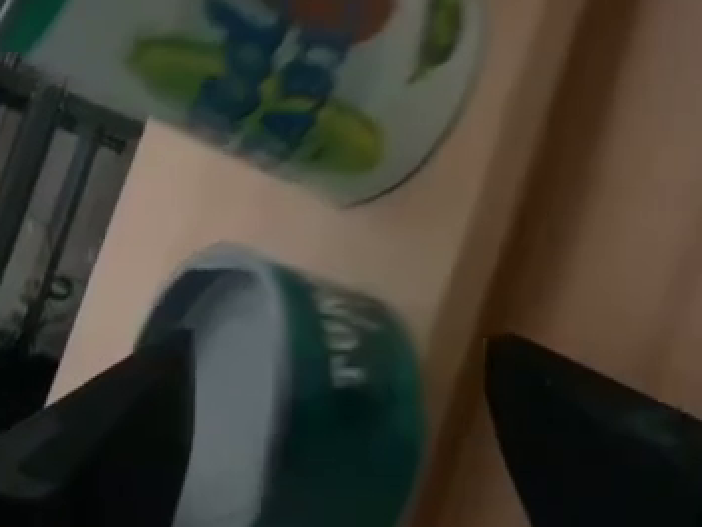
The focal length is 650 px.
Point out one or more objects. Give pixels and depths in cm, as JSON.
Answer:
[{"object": "colourful label", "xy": [251, 40], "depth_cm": 11.0}]

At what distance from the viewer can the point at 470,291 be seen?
0.431 ft

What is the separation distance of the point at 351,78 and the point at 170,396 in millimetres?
69

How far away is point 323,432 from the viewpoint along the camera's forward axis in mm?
111

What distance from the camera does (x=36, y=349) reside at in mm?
2503

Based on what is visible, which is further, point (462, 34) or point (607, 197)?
point (607, 197)

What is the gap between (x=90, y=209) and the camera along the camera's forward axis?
2.605 m

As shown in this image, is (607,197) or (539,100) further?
(607,197)

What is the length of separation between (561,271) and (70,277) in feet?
8.940

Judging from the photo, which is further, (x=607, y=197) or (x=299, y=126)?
(x=607, y=197)

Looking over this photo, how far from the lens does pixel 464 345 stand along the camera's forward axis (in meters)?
0.133

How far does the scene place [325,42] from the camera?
11.6 cm

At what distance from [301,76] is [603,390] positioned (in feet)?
0.238

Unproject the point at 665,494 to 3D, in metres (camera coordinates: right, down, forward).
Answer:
(0.032, 0.024, 0.068)

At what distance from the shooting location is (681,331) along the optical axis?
0.453ft

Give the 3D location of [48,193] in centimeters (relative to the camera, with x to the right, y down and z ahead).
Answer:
(-123.2, -28.4, 251.9)

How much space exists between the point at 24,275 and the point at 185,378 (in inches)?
108.51

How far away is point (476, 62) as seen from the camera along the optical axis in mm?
138
